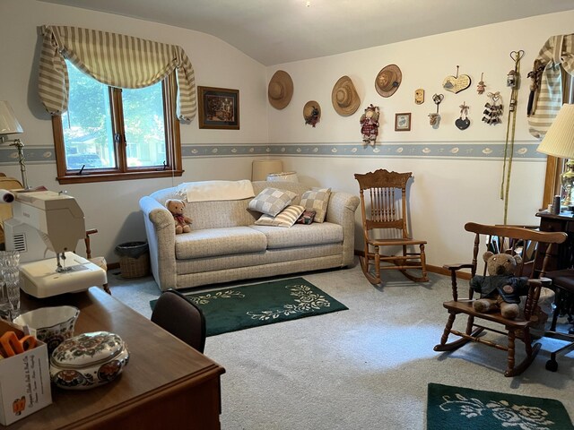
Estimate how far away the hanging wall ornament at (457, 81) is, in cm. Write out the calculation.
Opposite edges: (465, 73), (448, 91)
Actual size: about 22.2 cm
Size in pixels = sqrt((465 - 448)^2 + (91 - 73)^2) = 25 px
Focal length: about 430 px
Distance = focal length * actual size / size in pixels = 430 * 22.2 / 25 = 381.8 cm
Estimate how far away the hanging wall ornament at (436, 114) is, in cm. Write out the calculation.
Opposite edges: (438, 93), (433, 128)
Actual size: about 32.6 cm
Size in pixels = sqrt((438 - 433)^2 + (128 - 93)^2) = 35 px
Distance = focal length * actual size / size in pixels = 430 * 32.6 / 35 = 400.5 cm
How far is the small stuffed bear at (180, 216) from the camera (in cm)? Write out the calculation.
Opposite edges: (173, 198), (186, 233)
Actual size: about 32.7 cm
Size in pixels = sqrt((186 - 173)^2 + (233 - 198)^2) = 37 px
Distance = focal length * actual size / size in pixels = 430 * 32.7 / 37 = 380.0 cm
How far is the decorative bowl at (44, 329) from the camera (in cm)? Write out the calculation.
Opposite edges: (21, 313), (57, 346)
Actual size: about 12.3 cm
Size in pixels = sqrt((57 - 21)^2 + (346 - 313)^2) = 49 px
Distance = focal length * actual size / size in pixels = 430 * 12.3 / 49 = 107.9 cm
